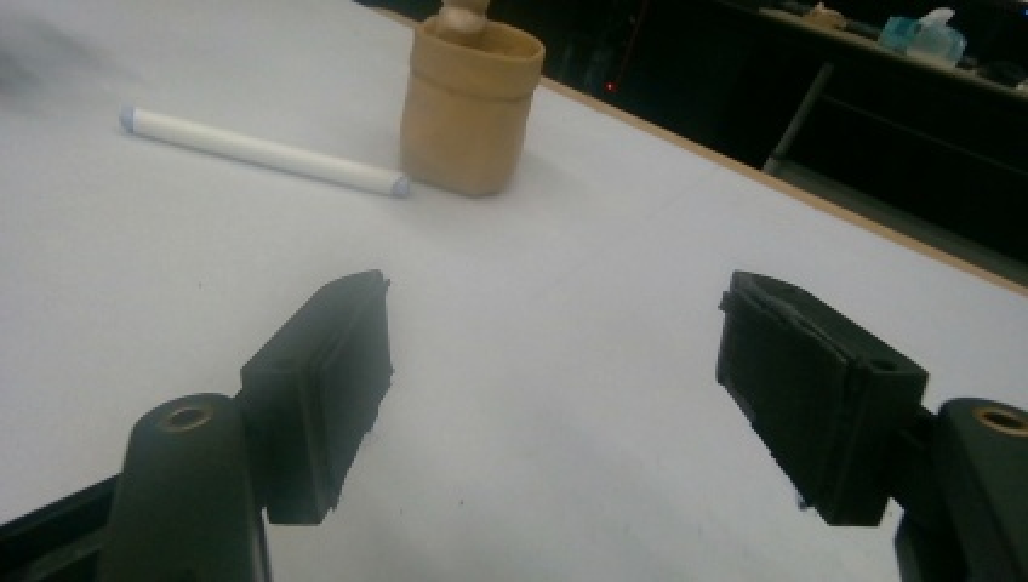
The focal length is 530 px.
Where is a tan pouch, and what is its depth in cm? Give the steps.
Location: (473, 83)
Opposite edges: (409, 92), (525, 118)
Size in the image = sqrt((525 - 409)^2 + (118 - 92)^2) = 119 px
Physical size: about 6.1 cm
Distance from the camera = focal length * physical size / size in the image = 530 * 6.1 / 119 = 27.2 cm
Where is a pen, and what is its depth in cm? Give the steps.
Location: (149, 124)
Opposite edges: (120, 117), (409, 188)
Size in the image = sqrt((409 - 120)^2 + (188 - 117)^2) = 298 px
Physical size: about 14.8 cm
Distance from the camera = focal length * physical size / size in the image = 530 * 14.8 / 298 = 26.3 cm
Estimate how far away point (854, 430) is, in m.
0.069
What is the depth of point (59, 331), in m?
0.163
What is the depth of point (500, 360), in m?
0.197
